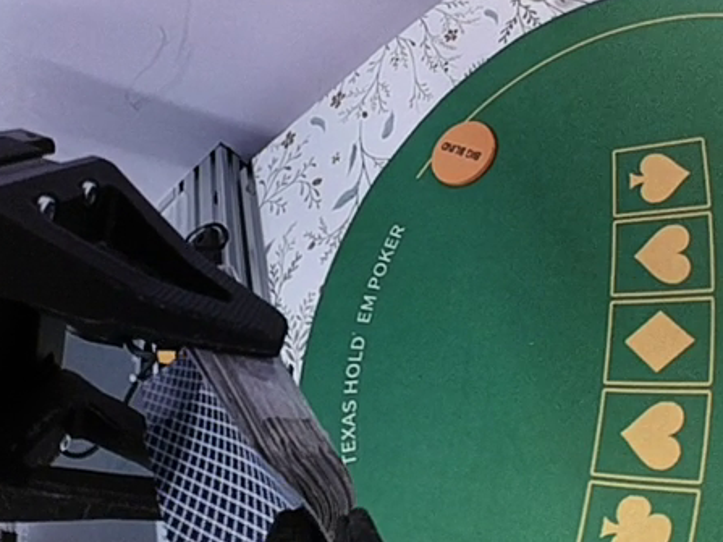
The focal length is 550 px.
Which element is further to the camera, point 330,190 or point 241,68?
point 241,68

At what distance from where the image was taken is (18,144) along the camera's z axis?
5.16 inches

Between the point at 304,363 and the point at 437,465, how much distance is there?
133 millimetres

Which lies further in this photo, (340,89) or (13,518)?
(340,89)

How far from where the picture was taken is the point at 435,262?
0.35m

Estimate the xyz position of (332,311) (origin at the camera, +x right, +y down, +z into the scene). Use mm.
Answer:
(-21, 29, 391)

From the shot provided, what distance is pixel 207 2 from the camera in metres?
0.47

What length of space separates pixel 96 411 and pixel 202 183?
0.47 metres

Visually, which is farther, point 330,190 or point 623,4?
point 330,190

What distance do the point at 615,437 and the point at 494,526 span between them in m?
0.08

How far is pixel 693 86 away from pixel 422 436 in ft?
0.84

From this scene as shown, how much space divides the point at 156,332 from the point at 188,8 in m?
0.46

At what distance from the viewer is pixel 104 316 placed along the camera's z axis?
0.355 feet

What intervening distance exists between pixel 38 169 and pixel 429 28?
0.40 metres

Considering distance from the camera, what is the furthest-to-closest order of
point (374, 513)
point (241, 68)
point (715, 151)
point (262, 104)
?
point (262, 104), point (241, 68), point (374, 513), point (715, 151)

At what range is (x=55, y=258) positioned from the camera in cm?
10.1

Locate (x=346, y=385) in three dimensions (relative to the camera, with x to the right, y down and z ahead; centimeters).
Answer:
(-0.9, 7.5, 35.8)

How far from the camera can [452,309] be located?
1.079ft

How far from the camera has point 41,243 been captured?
0.10 m

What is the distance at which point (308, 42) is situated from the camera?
20.75 inches

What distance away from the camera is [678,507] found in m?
0.21

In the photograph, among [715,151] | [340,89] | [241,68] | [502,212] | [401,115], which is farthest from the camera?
[241,68]

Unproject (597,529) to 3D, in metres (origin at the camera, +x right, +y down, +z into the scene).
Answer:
(0.113, 0.122, 0.226)
